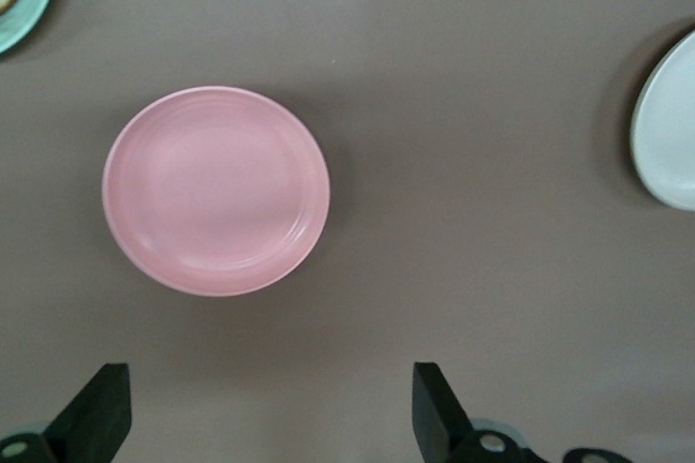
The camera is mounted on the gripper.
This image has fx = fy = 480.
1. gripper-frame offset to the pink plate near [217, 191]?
69 millimeters to the left, 38 millimeters up, 288 millimeters forward.
